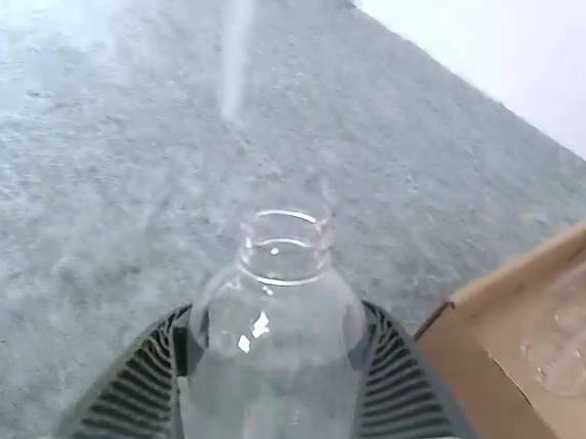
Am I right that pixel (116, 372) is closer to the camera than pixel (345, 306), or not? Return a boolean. True
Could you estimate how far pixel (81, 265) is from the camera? 23.6 centimetres
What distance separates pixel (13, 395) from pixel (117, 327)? 4.8 centimetres
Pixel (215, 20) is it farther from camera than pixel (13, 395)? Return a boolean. True
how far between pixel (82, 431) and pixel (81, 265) 17.3 centimetres
